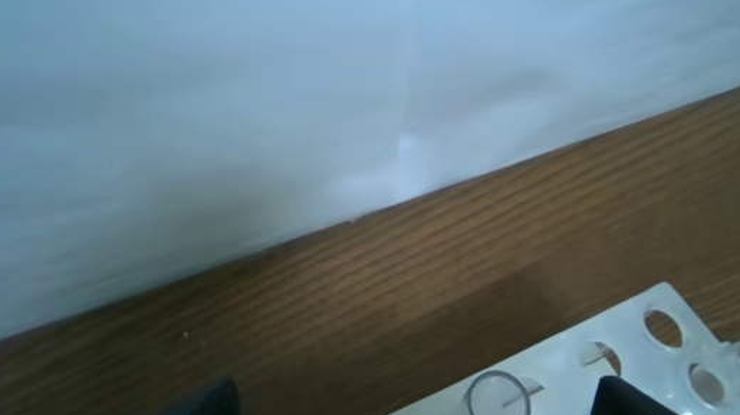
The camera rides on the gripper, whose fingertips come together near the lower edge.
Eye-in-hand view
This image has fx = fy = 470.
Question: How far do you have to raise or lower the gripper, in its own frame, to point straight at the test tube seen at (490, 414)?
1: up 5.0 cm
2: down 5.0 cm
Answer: 2

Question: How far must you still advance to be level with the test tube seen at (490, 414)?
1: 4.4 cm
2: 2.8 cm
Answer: 1

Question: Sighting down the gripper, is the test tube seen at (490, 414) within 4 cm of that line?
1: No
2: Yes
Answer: 1

